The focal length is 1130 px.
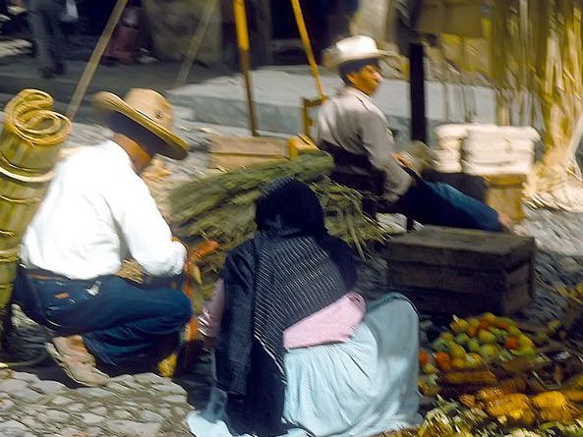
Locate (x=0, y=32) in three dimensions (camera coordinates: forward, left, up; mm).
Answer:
(17557, 4560, 2915)

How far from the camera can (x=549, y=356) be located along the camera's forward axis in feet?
18.6

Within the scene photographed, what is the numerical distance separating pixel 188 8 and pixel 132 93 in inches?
349

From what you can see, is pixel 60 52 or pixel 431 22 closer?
pixel 431 22

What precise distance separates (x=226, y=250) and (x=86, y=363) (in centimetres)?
132

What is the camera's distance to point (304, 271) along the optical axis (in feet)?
15.4

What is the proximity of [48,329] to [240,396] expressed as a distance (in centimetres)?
107

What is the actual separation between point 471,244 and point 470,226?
717 millimetres

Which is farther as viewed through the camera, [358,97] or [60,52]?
[60,52]

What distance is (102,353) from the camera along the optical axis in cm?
511

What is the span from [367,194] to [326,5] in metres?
5.32

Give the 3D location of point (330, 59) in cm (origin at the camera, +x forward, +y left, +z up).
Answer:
(699, -24, 98)

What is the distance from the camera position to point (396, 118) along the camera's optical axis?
10315 mm

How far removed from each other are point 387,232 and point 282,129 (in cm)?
383

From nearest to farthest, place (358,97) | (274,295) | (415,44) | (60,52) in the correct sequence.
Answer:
(274,295), (358,97), (415,44), (60,52)

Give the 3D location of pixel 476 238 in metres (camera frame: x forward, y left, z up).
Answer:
(6.47, -1.05, -0.11)

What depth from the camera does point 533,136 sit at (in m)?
8.02

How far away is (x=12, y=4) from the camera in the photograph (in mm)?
18273

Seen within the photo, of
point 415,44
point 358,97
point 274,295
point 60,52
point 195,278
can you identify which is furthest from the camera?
point 60,52

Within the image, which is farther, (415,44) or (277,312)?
(415,44)

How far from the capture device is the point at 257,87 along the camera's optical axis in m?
11.9

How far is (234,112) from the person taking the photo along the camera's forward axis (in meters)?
11.5

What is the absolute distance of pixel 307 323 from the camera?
4.77 metres
